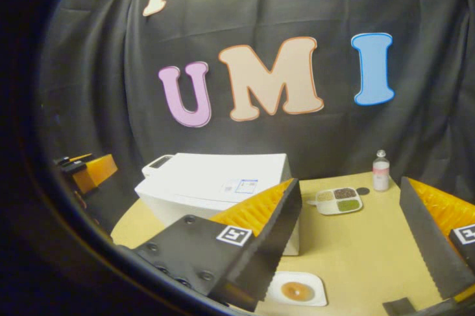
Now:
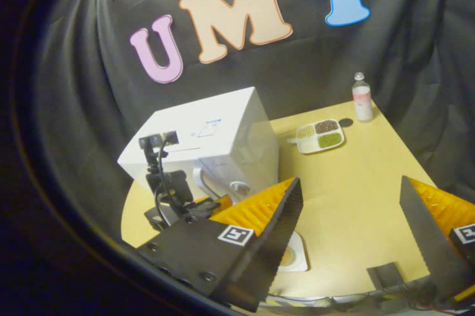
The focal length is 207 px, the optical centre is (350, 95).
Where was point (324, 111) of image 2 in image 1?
[343, 178]
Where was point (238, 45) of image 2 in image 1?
[271, 110]
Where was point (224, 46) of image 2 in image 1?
[257, 109]
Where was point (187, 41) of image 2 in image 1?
[220, 95]
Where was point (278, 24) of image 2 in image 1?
[311, 98]
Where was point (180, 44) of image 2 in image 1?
[212, 95]
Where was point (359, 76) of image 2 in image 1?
[381, 153]
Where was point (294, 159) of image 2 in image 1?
[313, 218]
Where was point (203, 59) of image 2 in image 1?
[234, 116]
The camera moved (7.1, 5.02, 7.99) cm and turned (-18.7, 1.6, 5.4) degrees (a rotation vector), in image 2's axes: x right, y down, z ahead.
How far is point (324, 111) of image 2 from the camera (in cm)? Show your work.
In image 1: (343, 178)
Lens distortion: too large to triangulate
Estimated depth ≈ 81.2 cm
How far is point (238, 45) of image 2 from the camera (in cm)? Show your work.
In image 1: (271, 110)
Lens distortion: too large to triangulate
Estimated depth ≈ 61.9 cm
